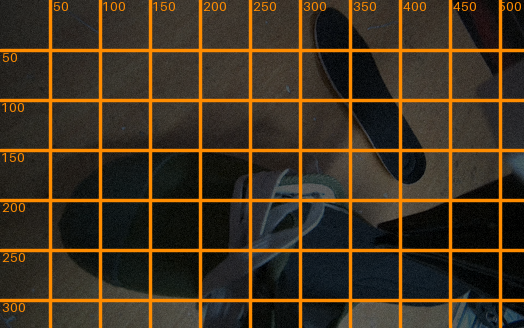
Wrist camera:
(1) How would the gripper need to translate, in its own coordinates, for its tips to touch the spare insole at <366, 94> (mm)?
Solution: right: 132, up: 57, forward: 196
